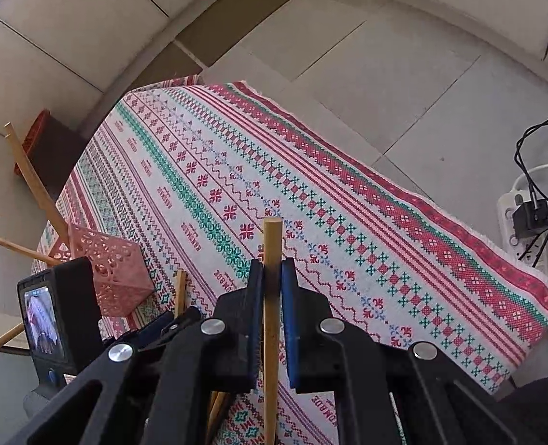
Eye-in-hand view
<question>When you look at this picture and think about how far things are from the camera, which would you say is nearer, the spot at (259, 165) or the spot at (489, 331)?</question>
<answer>spot at (489, 331)</answer>
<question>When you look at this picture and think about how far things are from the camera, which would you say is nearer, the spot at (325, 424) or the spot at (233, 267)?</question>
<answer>spot at (325, 424)</answer>
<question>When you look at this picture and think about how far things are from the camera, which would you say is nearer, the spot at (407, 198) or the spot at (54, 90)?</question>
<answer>spot at (407, 198)</answer>
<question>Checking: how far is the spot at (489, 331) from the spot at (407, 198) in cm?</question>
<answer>12.9</answer>
